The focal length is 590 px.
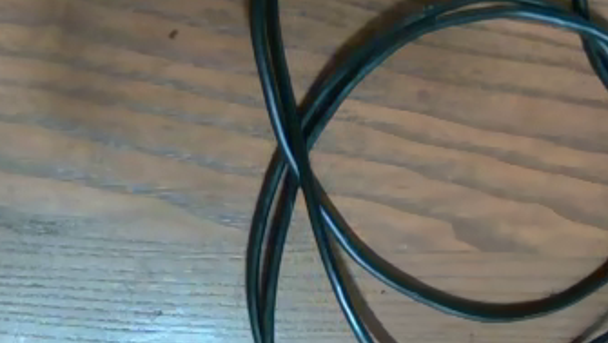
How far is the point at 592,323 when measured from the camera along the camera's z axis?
0.257 m

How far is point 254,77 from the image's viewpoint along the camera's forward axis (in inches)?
8.18

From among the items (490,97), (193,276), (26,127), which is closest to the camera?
(26,127)

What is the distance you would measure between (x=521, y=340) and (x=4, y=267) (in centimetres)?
20.4

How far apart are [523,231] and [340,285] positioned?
0.262 ft

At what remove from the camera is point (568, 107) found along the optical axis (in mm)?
241

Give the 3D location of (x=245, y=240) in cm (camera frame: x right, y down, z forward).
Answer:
(-2.2, 2.5, 21.4)

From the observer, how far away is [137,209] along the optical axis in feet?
0.663

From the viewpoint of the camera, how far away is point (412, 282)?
0.233 metres

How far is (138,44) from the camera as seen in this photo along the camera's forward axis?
0.196m

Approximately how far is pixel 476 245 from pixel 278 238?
81 millimetres

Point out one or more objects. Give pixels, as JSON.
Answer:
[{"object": "black cables", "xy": [465, 144]}]

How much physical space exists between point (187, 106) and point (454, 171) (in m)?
0.104

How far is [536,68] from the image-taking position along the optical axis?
0.235 meters

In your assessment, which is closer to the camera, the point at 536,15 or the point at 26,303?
the point at 26,303

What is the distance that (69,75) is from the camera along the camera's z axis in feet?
0.628

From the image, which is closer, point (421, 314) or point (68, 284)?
point (68, 284)

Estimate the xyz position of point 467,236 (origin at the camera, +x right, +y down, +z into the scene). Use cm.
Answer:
(6.3, 2.6, 23.7)
